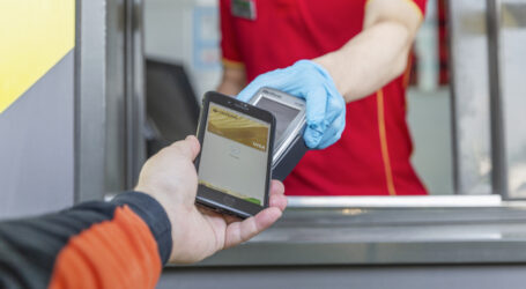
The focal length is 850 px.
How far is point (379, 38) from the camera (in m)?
1.289
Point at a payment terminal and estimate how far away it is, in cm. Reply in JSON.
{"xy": [284, 128], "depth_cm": 109.7}
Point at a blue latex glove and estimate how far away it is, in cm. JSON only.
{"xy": [313, 96], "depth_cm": 108.7}
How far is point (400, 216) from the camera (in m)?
1.292
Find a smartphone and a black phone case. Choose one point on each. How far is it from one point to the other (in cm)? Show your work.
Smartphone: at (234, 155), depth ≈ 105.0 cm
Black phone case: at (221, 197), depth ≈ 102.6 cm
Difference across the image ≈ 5.2 cm
Depth difference = 105.0 - 102.6 = 2.4 cm
Straight-line distance = √(difference across the image² + depth difference²) = √(5.2² + 2.4²) = 5.7 cm
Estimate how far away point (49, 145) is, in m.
1.213
